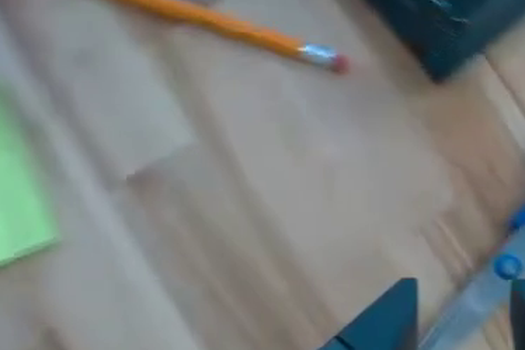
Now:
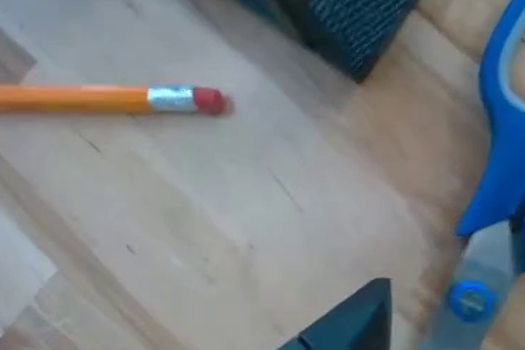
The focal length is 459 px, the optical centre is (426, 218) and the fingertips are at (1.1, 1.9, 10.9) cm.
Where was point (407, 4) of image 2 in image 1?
[476, 47]
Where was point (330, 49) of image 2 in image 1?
[425, 57]
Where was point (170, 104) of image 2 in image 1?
[312, 58]
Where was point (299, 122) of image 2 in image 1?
[391, 96]
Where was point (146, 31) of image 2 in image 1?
[304, 5]
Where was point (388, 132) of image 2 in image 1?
[446, 125]
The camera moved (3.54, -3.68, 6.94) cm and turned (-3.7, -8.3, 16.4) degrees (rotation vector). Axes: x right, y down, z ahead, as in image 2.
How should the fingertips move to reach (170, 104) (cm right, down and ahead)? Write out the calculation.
In image 1: (312, 58)
Lens distortion: small
Without the rotation = (312, 58) rotated by (3.7, 8.3, -16.4) degrees = (334, 59)
Disparity in x = 334 − 170 = 164 px
Pixels from centre = 334 − 426 = -92 px
Depth = (focal length × move right − pixels from centre × move ahead) / disparity = (459 × 3.54 − (-92) × 6.94) / 164 = (1624.86 − (-638.48)) / 164 = 2263.34 / 164 = 13.8 cm
Right of the camera = (x − centre x) × depth / focal length = (170 − 426) × 13.8 / 459 = -7.7 cm
Down from the camera = (y − centre y) × depth / focal length = (104 − 218) × 13.8 / 459 = -3.4 cm
Offset = (right, down, depth) − fingertips = (-7.7, -3.4, 13.8) − (1.1, 1.9, 10.9) = (-8.8, -5.3, 2.9) cm
Between the fingers? no
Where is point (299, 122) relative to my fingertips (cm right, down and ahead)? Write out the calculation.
In image 1: (391, 96)
Lens distortion: small
Without the rotation = (391, 96) rotated by (3.7, 8.3, -16.4) degrees = (419, 71)
Disparity in x = 419 − 299 = 120 px
Pixels from centre = 419 − 426 = -7 px
Depth = (focal length × move right − pixels from centre × move ahead) / disparity = (459 × 3.54 − (-7) × 6.94) / 120 = (1624.86 − (-48.58)) / 120 = 1673.44 / 120 = 13.9 cm
Right of the camera = (x − centre x) × depth / focal length = (299 − 426) × 13.9 / 459 = -3.8 cm
Down from the camera = (y − centre y) × depth / focal length = (122 − 218) × 13.9 / 459 = -2.9 cm
Offset = (right, down, depth) − fingertips = (-3.8, -2.9, 13.9) − (1.1, 1.9, 10.9) = (-4.9, -4.8, 3.0) cm
Between the fingers? no
